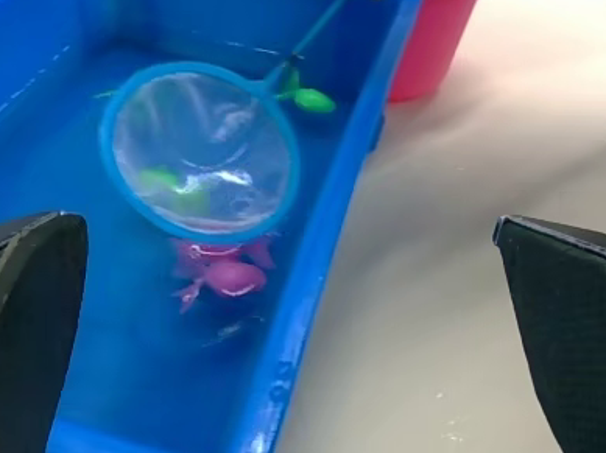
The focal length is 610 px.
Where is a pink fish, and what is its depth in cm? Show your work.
Location: (231, 277)
Edges: (174, 293), (260, 270)
Size in pixels = sqrt((260 - 174)^2 + (293 - 270)^2) = 89 px
Actual size: about 3.2 cm
Distance = focal length * actual size / size in pixels = 610 * 3.2 / 89 = 21.9 cm
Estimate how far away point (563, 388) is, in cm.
8.0
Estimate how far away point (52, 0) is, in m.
0.30
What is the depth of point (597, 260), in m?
0.07
